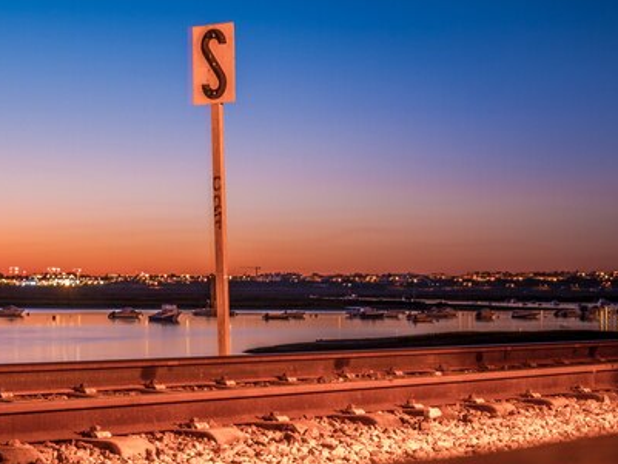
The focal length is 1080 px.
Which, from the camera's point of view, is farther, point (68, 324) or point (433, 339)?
point (68, 324)

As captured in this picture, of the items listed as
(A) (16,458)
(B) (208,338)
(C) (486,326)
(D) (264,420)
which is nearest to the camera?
(A) (16,458)

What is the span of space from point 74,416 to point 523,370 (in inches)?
334

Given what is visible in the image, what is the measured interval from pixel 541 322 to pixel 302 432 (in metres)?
69.1

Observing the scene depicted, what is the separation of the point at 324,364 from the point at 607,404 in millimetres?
5346

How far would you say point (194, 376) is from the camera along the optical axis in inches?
677

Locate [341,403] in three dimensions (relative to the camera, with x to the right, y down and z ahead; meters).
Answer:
(0.42, 2.20, 13.77)

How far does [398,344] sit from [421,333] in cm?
1889

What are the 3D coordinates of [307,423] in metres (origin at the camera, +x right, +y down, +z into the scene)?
(-0.02, 2.20, 12.30)

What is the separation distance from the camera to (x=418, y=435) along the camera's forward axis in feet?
40.7

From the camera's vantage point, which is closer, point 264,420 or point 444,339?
point 264,420

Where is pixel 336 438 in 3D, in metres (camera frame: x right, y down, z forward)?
(0.31, 2.29, 11.83)

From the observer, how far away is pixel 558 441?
41.4ft

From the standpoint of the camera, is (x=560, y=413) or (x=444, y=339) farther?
(x=444, y=339)

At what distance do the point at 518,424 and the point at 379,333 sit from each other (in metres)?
47.9

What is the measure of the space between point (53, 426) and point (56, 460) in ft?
3.58

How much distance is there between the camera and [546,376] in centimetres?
1714

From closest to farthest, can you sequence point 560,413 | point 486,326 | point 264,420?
point 264,420 < point 560,413 < point 486,326

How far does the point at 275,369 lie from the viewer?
18242 millimetres

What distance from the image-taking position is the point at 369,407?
556 inches

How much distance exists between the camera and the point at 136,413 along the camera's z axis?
38.0 feet

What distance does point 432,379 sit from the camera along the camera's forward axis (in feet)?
49.6

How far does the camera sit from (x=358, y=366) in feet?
65.8
